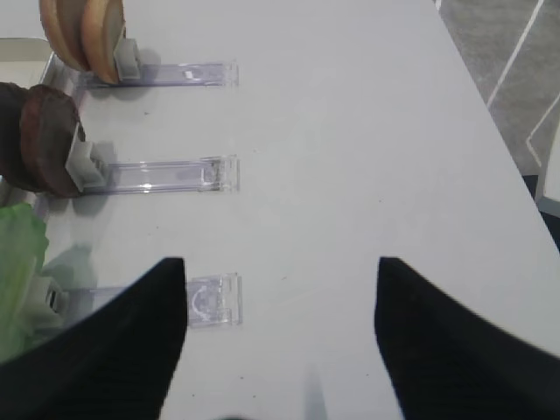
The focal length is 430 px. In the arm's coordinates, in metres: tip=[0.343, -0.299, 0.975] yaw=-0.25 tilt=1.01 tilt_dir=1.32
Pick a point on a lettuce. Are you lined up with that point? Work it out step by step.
Lettuce: pixel (17, 270)
Where the gripper would land, going straight down: (277, 410)
Offset right in the image ≈ -0.147 m
Offset up in the image ≈ 0.059 m
Image right, in the arm's axes = (cos(yaw), sin(yaw)) = (cos(-0.25), sin(-0.25)) = (0.969, -0.247)
Image up, in the arm's axes = (-sin(yaw), cos(yaw)) = (0.247, 0.969)
Move = offset right × image right + offset up × image up = -0.147 × (0.969, -0.247) + 0.059 × (0.247, 0.969) = (-0.128, 0.093) m
Goal = tip + move = (0.343, -0.299) + (-0.128, 0.093) = (0.215, -0.206) m
Length of the move = √((-0.128)² + 0.093²) = 0.158 m
Lined up (within 0.02 m)? 0.158 ≥ 0.02, so no
